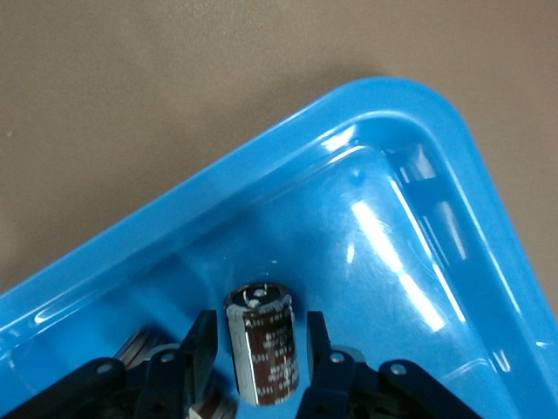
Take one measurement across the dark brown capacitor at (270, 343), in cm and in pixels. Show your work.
Physical span: about 2.8 cm
Edges: (232, 348), (294, 340)
Apparent span = sqrt((294 - 232)^2 + (348 - 340)^2) = 63 px
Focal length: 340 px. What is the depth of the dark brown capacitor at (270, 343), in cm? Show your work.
Distance from the camera = focal length * physical span / apparent span = 340 * 2.8 / 63 = 15.1 cm
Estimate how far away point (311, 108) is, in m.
0.116
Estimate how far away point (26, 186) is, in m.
0.155
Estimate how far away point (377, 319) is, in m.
0.167
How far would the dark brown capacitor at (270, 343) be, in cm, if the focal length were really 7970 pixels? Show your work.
Distance from the camera = focal length * physical span / apparent span = 7970 * 2.8 / 63 = 354.2 cm
